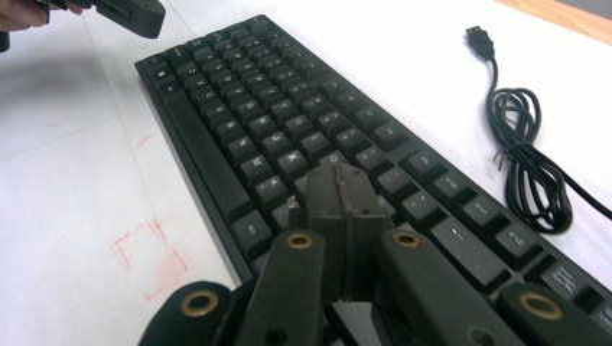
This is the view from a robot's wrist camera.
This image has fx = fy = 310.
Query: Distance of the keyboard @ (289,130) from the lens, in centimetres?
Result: The keyboard @ (289,130) has a depth from the camera of 19.6cm.
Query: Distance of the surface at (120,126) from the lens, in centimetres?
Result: The surface at (120,126) has a depth from the camera of 23.6cm.
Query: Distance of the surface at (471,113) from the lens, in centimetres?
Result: The surface at (471,113) has a depth from the camera of 22.7cm.
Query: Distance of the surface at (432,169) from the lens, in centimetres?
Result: The surface at (432,169) has a depth from the camera of 17.0cm.
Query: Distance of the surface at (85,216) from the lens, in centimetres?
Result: The surface at (85,216) has a depth from the camera of 18.7cm.
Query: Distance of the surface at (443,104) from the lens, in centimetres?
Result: The surface at (443,104) has a depth from the camera of 23.4cm.
